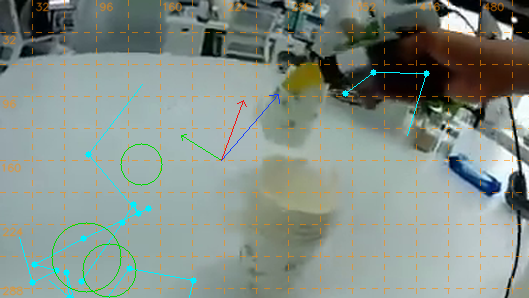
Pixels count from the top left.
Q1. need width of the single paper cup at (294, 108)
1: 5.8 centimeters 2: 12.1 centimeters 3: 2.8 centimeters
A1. 1

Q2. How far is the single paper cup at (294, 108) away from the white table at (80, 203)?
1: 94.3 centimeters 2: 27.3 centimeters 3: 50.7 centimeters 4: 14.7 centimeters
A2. 2

